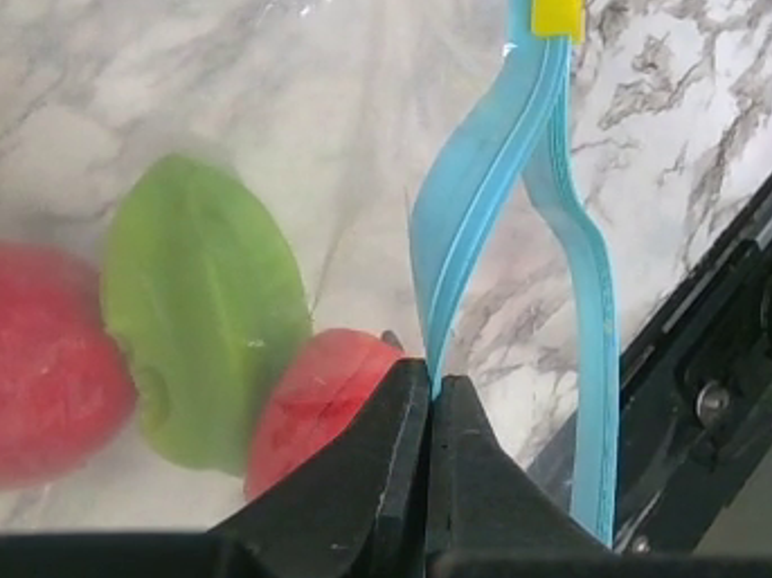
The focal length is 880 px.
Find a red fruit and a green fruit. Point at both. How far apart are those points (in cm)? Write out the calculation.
Red fruit: at (1, 385), depth: about 24.8 cm
Green fruit: at (205, 309), depth: about 25.3 cm
Difference across the image: about 6.1 cm
Depth difference = 25.3 - 24.8 = 0.5 cm
Straight-line distance = sqrt(difference across the image^2 + depth difference^2) = sqrt(6.1^2 + 0.5^2) = 6.1 cm
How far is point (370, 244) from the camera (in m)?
0.391
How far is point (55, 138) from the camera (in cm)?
31.5
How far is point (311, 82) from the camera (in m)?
0.372
